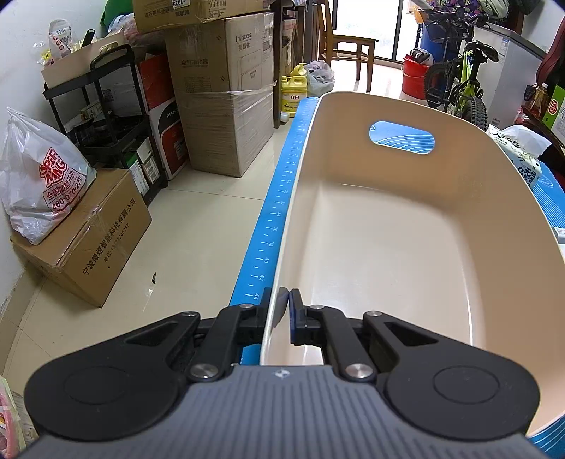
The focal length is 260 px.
Can you estimate how far pixel 284,127 is from the black trolley at pixel 106,117 in millimeters? -> about 900mm
How far away does the black trolley at pixel 106,117 sit from the point where this was shot in millimeters? -> about 600mm
What's the distance to the cream plastic bin at pixel 388,247 from the camera position in millimeters? -> about 255mm
How far is pixel 336,59 from where the picture was taken in millimeters? -> about 1698mm
